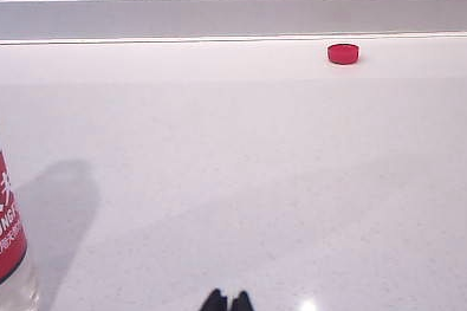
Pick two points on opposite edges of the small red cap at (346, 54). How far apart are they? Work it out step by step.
Physical size: about 3.2 cm
Edge pixels: (328, 54), (358, 54)
Size in the image = 358 - 328 = 30 px
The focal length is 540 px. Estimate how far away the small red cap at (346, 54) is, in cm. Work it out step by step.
Depth = focal length * physical size / size in the image = 540 * 3.2 / 30 = 57.6 cm
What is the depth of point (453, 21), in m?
0.62
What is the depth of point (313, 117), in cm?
44.0
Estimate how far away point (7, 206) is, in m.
0.22
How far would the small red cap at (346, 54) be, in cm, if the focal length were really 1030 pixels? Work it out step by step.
Depth = focal length * physical size / size in the image = 1030 * 3.2 / 30 = 109.9 cm
